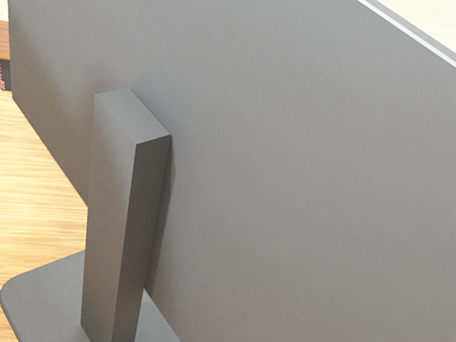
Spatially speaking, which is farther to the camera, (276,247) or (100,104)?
(100,104)

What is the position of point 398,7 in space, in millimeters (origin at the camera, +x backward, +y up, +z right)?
(-3435, 934, 974)

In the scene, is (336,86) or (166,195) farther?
(166,195)

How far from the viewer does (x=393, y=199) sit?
250mm

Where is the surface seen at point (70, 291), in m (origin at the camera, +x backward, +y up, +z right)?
(-0.600, -0.120, -0.157)

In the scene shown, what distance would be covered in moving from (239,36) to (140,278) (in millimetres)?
243

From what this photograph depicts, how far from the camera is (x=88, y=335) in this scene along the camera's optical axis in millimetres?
563

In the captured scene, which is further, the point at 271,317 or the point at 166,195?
the point at 166,195

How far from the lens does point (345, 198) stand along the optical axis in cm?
27.3

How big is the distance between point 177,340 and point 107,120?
0.904 ft

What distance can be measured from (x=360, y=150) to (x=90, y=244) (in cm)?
29.4

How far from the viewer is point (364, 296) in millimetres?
281

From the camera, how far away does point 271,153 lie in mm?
308

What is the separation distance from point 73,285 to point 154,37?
1.076ft

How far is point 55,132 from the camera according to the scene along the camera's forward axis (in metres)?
0.559

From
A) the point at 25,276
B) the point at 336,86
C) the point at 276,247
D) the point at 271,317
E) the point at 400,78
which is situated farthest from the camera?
the point at 25,276

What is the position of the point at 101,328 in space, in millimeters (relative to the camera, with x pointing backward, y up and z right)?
(-525, -137, -110)

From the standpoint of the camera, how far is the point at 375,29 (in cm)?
23.3

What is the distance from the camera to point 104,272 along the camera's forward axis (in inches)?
18.88

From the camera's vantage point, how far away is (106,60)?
0.431 meters

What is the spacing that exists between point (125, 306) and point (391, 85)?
1.078ft

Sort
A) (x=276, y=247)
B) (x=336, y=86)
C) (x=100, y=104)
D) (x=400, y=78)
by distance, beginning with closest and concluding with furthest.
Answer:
(x=400, y=78) → (x=336, y=86) → (x=276, y=247) → (x=100, y=104)

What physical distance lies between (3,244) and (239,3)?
1.476ft
